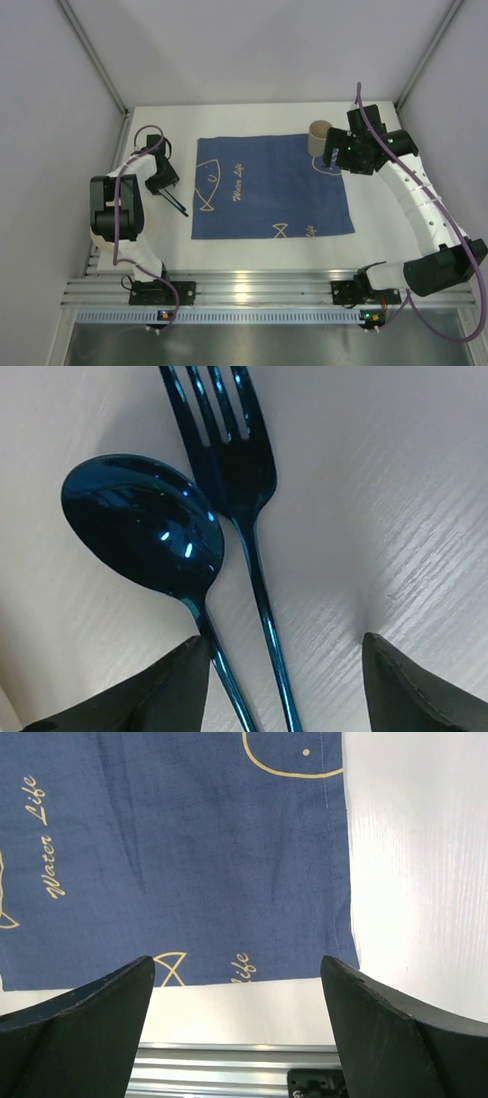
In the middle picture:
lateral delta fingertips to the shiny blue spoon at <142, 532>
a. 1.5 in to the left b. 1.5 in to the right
a. 1.5 in to the left
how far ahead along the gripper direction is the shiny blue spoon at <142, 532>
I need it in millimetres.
6 mm
